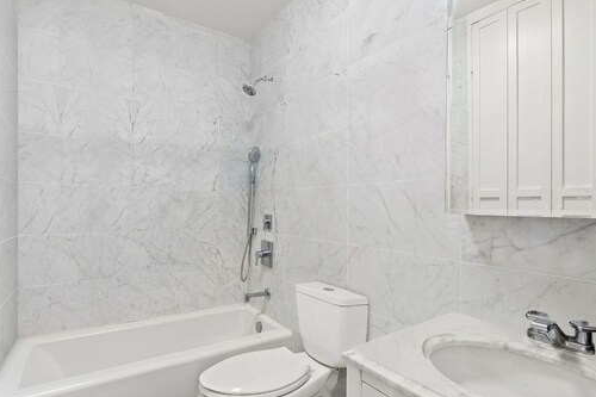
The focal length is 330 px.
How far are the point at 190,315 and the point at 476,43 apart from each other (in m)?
2.21

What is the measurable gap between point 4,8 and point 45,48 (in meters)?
0.38

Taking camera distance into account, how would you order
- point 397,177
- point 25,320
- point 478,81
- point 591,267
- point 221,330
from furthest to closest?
point 221,330
point 25,320
point 397,177
point 478,81
point 591,267

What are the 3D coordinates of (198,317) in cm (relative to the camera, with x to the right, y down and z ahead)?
(-69, 83, 225)

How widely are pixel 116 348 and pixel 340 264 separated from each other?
1.49 m

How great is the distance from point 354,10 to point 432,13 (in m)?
0.48

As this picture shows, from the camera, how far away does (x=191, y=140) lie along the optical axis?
2322mm

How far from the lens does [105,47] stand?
205 cm

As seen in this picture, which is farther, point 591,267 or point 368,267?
point 368,267

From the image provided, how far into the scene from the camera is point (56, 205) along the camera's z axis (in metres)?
1.89

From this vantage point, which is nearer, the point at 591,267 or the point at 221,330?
the point at 591,267

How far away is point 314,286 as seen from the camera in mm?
1658

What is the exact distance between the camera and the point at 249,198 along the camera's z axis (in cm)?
248

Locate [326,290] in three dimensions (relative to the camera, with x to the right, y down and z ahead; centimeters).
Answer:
(14, 45, 159)

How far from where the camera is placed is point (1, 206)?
4.75 ft

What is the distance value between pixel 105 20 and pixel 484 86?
2183mm

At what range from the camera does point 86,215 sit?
6.48ft

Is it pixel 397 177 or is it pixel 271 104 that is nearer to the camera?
pixel 397 177

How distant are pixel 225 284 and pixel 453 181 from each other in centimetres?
186

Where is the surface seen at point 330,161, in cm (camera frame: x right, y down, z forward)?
(18, -20, 174)

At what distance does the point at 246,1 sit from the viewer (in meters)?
2.11

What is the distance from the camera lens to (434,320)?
1.10 m

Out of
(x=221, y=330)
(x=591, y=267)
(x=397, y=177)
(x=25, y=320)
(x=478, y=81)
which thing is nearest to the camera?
(x=591, y=267)
